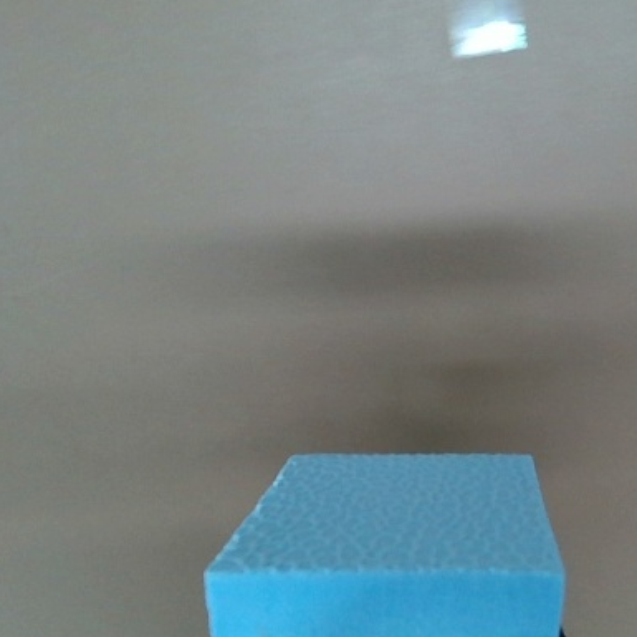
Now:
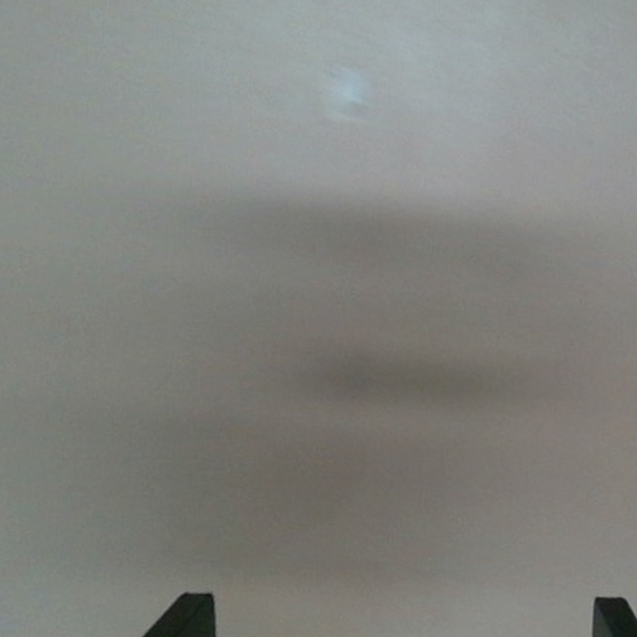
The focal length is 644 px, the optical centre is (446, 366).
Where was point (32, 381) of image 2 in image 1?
[95, 498]
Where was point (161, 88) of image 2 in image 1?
[214, 53]
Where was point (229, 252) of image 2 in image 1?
[338, 282]
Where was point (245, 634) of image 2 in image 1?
out of view
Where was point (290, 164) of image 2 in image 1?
[414, 136]
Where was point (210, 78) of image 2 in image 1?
[284, 24]
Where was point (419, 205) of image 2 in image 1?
[614, 169]
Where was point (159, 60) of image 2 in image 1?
[207, 10]
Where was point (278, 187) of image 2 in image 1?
[400, 174]
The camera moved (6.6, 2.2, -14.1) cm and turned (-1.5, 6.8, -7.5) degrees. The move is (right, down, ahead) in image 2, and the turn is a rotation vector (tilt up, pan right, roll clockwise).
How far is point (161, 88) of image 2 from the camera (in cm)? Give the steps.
Same point in image 1: (214, 53)
Lens distortion: small
With the camera's turn undone = (214, 53) rotated by (1.5, -6.8, 7.5) degrees = (167, -19)
Shift in y = -19 - 88 = -107 px
Pixels from centre = -19 - 366 = -385 px
Depth = (focal length * move down - pixels from centre * move ahead) / shift = (644 * 2.2 - (-385) * (-14.1)) / (-107) = (1416.8 - 5428.5) / (-107) = -4011.7 / (-107) = 37.5 cm
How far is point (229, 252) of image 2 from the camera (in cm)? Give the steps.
Same point in image 1: (338, 282)
Lens distortion: small
With the camera's turn undone = (338, 282) rotated by (1.5, -6.8, 7.5) degrees = (271, 243)
Shift in x = 271 - 229 = 42 px
Pixels from centre = 271 - 446 = -175 px
Depth = (focal length * move right - pixels from centre * move ahead) / shift = (644 * 6.6 - (-175) * (-14.1)) / 42 = (4250.4 - 2467.5) / 42 = 1782.9 / 42 = 42.5 cm
